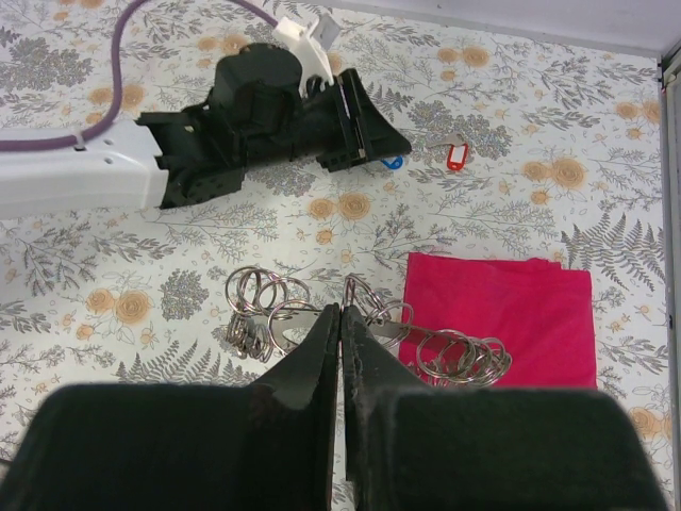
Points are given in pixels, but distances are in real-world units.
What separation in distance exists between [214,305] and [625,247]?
49.5 cm

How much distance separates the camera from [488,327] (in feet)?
1.46

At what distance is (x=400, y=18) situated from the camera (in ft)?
2.09

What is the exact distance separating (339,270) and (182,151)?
0.22m

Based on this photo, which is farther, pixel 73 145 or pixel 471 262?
pixel 471 262

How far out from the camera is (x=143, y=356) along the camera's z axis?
18.19 inches

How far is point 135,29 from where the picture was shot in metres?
0.64

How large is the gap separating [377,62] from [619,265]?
42.3 centimetres

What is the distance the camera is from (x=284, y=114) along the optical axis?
1.242ft

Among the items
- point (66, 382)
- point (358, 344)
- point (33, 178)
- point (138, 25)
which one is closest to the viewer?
point (358, 344)

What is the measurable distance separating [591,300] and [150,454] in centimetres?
51.2

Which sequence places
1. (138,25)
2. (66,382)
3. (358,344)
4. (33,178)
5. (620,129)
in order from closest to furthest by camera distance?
(358,344)
(33,178)
(66,382)
(620,129)
(138,25)

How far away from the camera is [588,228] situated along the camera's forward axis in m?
0.51

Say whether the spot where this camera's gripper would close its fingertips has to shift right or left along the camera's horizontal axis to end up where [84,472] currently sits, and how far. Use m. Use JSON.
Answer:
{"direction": "left", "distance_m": 0.018}

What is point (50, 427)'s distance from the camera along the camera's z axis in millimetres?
32

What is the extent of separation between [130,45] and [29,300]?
0.40 m

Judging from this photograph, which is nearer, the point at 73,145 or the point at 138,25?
the point at 73,145

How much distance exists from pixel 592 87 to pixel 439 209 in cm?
30.2

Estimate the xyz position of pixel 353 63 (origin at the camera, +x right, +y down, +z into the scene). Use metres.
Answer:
(0.014, -0.288, 0.606)

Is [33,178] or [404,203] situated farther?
[404,203]

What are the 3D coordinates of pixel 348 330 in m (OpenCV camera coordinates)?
(0.001, 0.020, 0.119)

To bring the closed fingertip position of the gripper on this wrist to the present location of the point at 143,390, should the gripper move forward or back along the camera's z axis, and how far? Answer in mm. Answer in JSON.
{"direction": "back", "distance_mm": 115}

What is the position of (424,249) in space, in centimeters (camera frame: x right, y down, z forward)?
(9.6, -1.3, 50.1)

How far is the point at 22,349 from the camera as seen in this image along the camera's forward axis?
0.47 metres

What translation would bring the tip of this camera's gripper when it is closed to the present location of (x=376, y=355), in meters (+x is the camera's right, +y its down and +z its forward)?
(0.008, 0.003, -0.053)

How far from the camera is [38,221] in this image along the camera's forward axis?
52.3 centimetres

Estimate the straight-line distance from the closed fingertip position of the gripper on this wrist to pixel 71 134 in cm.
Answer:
27.7
